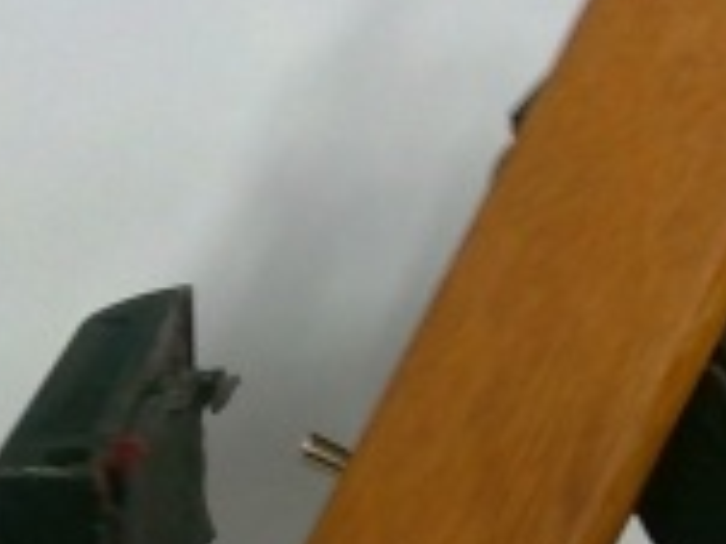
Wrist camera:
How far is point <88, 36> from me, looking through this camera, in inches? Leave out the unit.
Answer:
14.7
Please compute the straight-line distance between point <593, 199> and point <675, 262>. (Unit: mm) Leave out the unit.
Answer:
8
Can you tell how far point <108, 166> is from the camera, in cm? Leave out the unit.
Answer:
33.7
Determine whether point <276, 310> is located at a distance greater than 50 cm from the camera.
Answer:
No.
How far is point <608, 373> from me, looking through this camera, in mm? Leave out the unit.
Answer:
83
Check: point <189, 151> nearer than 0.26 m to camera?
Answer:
No.
